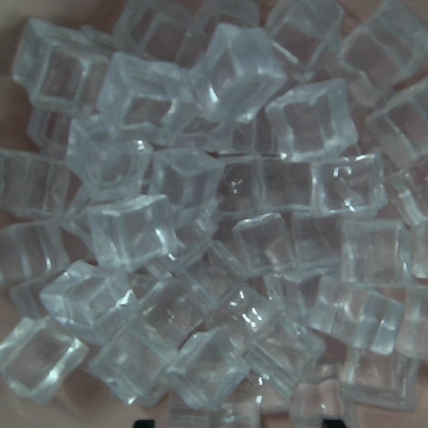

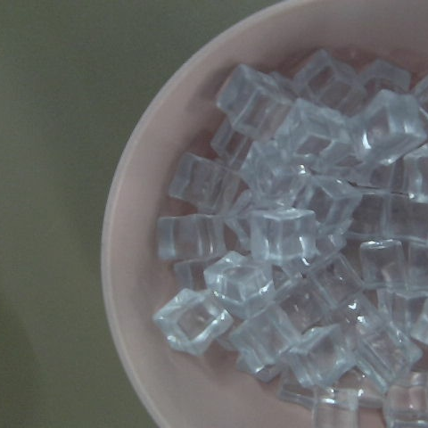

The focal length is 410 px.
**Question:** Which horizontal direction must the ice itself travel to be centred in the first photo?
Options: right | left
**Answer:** right

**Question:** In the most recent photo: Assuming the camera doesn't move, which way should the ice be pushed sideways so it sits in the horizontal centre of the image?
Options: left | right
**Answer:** left

